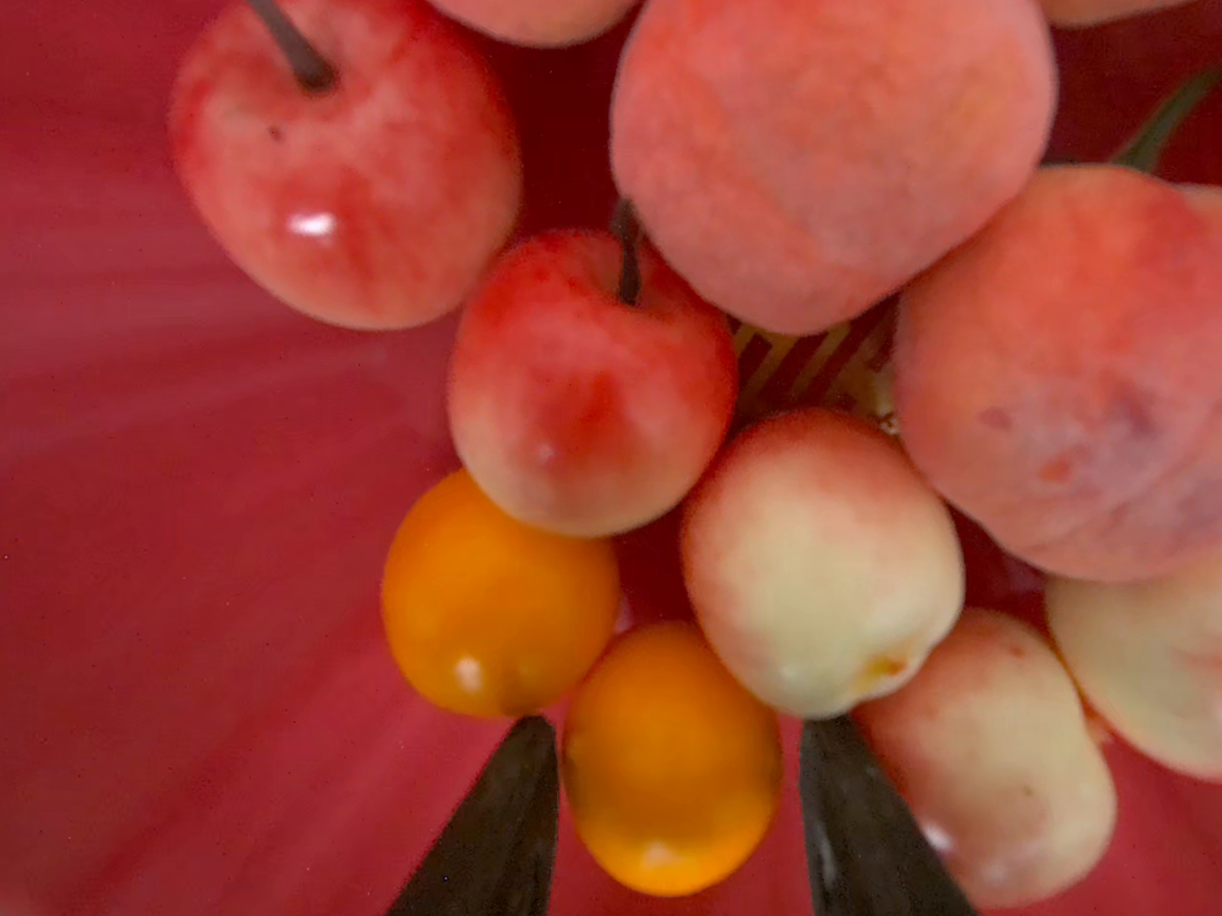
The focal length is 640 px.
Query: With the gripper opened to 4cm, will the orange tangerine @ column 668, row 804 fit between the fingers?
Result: Yep.
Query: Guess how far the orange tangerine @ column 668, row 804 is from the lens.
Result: The camera is 0.075m from the orange tangerine @ column 668, row 804.
